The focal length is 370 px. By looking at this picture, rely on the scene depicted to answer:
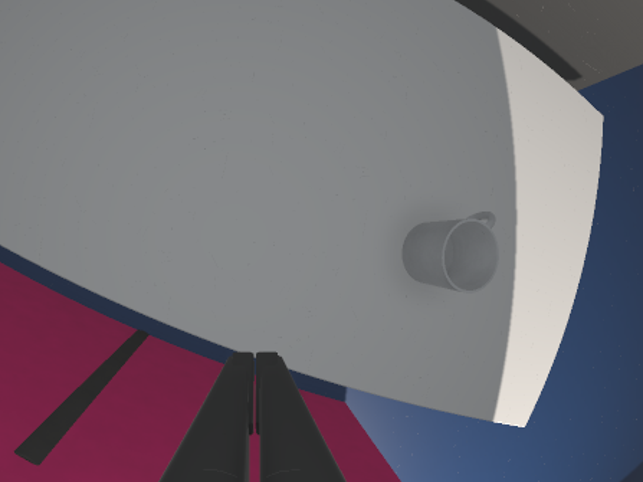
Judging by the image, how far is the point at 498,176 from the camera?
0.52m

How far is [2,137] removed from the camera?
35.3cm

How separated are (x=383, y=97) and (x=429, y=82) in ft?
0.27

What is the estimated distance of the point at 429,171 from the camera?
491 millimetres

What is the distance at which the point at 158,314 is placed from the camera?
1.346ft

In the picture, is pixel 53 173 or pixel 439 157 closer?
pixel 53 173

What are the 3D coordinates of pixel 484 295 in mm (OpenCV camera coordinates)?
(243, 80, 515)

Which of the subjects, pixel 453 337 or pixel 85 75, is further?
pixel 453 337

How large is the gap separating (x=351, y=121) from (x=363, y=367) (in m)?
0.32

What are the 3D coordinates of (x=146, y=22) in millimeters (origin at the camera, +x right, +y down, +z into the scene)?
(-226, -298, 399)

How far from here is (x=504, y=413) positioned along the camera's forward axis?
1.753ft

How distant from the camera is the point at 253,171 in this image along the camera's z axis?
1.430ft

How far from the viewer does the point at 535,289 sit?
541 millimetres

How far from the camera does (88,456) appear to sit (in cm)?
43.5

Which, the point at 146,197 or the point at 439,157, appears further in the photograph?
the point at 439,157

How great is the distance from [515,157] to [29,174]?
70.4 cm

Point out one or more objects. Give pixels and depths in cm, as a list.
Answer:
- mug (461, 252): 47.7 cm

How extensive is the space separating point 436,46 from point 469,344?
444mm
